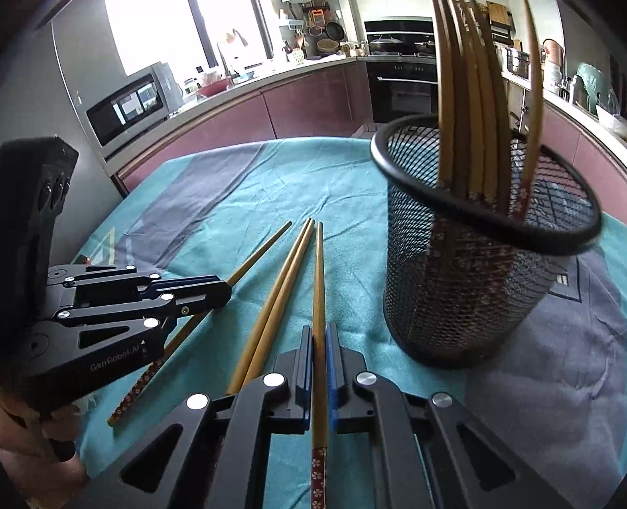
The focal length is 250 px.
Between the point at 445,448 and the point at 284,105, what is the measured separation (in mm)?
1341

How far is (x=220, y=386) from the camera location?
121 mm

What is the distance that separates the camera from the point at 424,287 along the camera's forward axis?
79 millimetres

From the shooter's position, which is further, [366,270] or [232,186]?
[232,186]

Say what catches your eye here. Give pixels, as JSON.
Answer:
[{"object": "microwave", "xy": [128, 109]}, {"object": "black mesh cup", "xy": [455, 300]}]

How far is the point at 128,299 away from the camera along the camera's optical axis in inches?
4.92

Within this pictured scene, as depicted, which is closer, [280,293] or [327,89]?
[280,293]

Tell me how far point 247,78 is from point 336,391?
1840 millimetres

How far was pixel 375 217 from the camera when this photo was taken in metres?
0.193

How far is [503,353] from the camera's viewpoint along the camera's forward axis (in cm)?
9.8

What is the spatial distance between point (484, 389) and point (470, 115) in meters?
0.134

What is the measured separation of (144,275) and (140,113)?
883mm

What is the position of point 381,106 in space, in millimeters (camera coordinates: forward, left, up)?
(1929, -625, 1405)

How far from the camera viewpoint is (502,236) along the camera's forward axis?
41mm

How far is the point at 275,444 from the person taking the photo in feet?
0.311

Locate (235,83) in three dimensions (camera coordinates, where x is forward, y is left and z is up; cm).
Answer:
(124.2, 50.5, 111.9)

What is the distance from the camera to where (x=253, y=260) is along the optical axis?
0.180m
